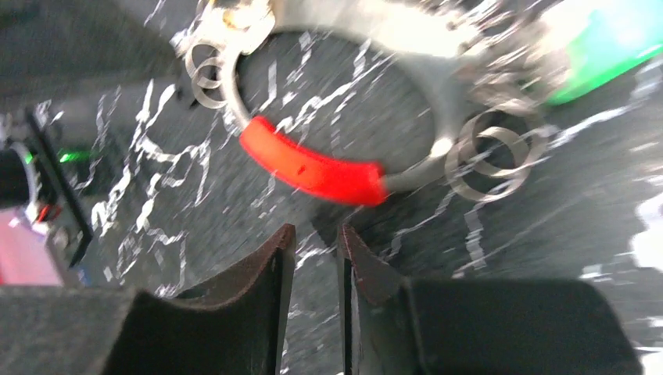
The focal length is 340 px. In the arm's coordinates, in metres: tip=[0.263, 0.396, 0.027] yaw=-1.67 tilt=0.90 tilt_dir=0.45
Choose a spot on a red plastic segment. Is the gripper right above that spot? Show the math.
Red plastic segment: at (344, 181)
Where the gripper would land: (328, 225)
Offset right in the picture ≈ 0.012 m
Offset up in the picture ≈ 0.022 m
Picture right, in the arm's axes = (cos(yaw), sin(yaw)) = (cos(-1.67), sin(-1.67)) = (-0.099, -0.995)
Picture up, in the arm's axes = (-sin(yaw), cos(yaw)) = (0.995, -0.099)
Move = offset right * picture right + offset up * picture up = 0.012 * (-0.099, -0.995) + 0.022 * (0.995, -0.099) = (0.021, -0.014) m
New position = tip + move = (0.263, 0.396) + (0.021, -0.014) = (0.284, 0.382) m
Length of the move = sqrt(0.021^2 + (-0.014)^2) = 0.025 m
Lined up (within 0.02 m)? 0.025 >= 0.02, so no
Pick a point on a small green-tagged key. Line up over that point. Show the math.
Small green-tagged key: at (615, 42)
Where the gripper would land: (328, 225)
Offset right in the picture ≈ 0.098 m
Offset up in the picture ≈ 0.065 m
Picture right, in the arm's axes = (cos(yaw), sin(yaw)) = (cos(-1.67), sin(-1.67)) = (-0.099, -0.995)
Picture up, in the arm's axes = (-sin(yaw), cos(yaw)) = (0.995, -0.099)
Move = offset right * picture right + offset up * picture up = 0.098 * (-0.099, -0.995) + 0.065 * (0.995, -0.099) = (0.055, -0.104) m
New position = tip + move = (0.263, 0.396) + (0.055, -0.104) = (0.318, 0.292) m
Length of the move = sqrt(0.055^2 + (-0.104)^2) = 0.118 m
Lined up before the move (within 0.02 m)? 0.118 >= 0.02, so no
